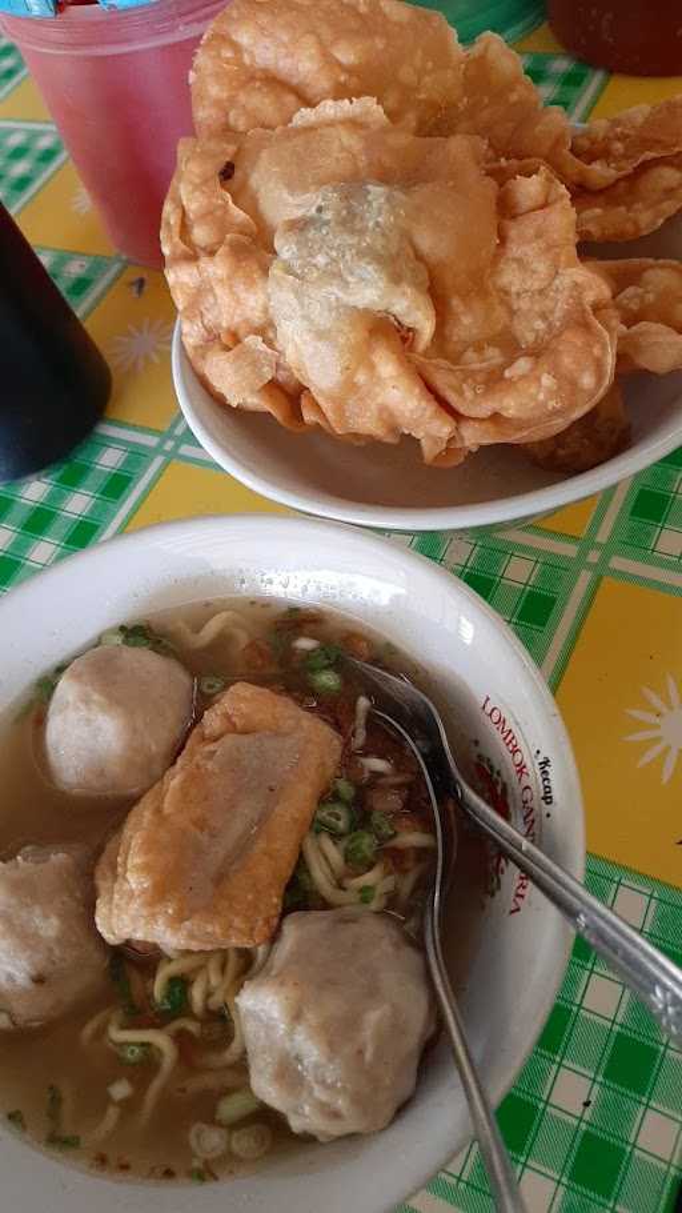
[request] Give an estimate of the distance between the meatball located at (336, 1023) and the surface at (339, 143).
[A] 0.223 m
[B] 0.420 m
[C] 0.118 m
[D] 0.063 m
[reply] A
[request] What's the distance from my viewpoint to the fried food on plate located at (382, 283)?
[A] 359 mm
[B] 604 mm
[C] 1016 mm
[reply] A
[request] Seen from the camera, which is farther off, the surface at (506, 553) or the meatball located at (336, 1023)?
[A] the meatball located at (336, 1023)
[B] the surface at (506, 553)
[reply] B
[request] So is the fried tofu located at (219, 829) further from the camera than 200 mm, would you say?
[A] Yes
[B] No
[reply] A
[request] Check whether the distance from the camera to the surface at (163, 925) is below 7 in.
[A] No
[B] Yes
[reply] A
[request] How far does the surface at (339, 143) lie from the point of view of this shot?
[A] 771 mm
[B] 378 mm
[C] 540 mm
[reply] B
